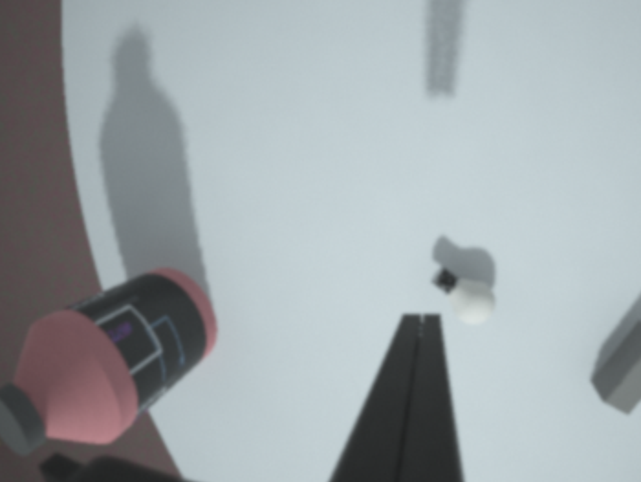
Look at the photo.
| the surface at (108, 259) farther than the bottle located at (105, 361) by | 117 mm |
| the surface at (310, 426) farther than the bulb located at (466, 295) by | 70 mm |
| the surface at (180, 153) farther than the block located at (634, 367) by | 77 mm |
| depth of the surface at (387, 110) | 233 mm |
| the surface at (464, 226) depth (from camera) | 235 mm |
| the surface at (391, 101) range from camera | 232 mm |
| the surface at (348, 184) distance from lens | 248 mm |
